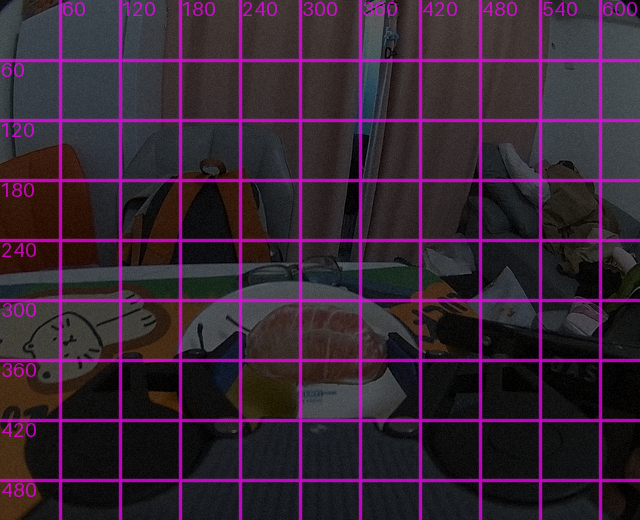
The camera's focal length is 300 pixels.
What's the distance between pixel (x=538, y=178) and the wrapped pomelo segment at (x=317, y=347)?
207.7 centimeters.
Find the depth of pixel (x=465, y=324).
14.1 centimeters.
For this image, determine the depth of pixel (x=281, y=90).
118.7 centimeters.
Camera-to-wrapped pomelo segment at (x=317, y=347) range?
13.1 centimeters.
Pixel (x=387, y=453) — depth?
5.0 centimeters.
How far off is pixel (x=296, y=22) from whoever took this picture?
101.9 centimeters.
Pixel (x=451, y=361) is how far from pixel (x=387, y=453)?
5.3 centimeters.
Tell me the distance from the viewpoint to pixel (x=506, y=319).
121.9 centimeters.
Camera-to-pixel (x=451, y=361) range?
9.2 centimeters.
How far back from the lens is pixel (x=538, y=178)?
148.4 centimeters.
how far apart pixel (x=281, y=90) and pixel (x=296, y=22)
36.3 centimeters.
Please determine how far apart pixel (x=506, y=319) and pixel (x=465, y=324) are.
138.4 centimeters.
